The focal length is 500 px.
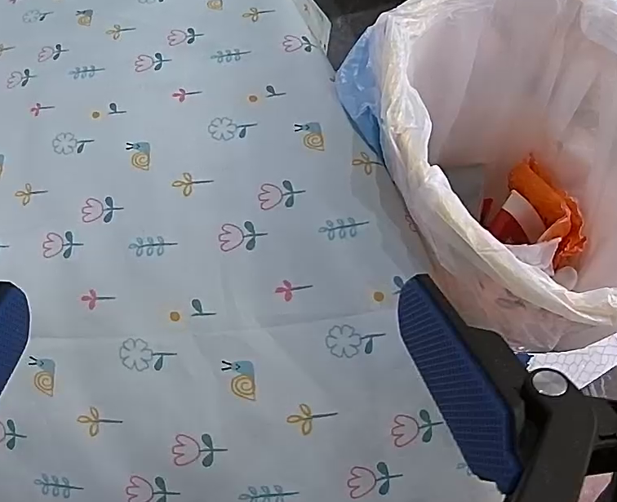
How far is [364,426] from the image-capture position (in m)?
0.220

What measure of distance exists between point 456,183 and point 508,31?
15.2cm

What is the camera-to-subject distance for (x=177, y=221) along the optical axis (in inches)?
10.03

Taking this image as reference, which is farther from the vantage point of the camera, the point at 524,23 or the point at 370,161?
the point at 524,23

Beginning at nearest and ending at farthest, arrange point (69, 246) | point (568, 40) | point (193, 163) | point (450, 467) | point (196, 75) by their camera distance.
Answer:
point (450, 467), point (69, 246), point (193, 163), point (196, 75), point (568, 40)

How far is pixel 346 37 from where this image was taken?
87.8 centimetres

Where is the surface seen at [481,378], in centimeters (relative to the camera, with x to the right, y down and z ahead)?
(3.1, 2.3, 8.4)

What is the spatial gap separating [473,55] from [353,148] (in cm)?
16.0

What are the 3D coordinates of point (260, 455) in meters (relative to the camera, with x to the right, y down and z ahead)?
(-0.017, 0.093, 0.214)

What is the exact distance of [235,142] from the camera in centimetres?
27.3

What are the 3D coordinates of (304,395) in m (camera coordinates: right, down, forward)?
(0.000, 0.066, 0.225)

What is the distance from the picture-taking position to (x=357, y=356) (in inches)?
9.14

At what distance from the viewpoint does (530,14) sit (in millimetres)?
322

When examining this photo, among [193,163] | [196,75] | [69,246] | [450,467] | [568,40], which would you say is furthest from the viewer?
[568,40]

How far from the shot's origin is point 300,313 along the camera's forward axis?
23.9 centimetres

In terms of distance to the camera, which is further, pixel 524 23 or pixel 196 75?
pixel 524 23

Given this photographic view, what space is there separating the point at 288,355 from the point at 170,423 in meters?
0.062

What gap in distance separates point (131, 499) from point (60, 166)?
19.0 centimetres

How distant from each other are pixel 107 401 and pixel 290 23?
0.834 feet

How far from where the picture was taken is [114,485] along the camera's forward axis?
203 mm

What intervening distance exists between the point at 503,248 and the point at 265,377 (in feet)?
0.398

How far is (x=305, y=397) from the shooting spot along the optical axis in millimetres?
225

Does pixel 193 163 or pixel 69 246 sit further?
pixel 193 163
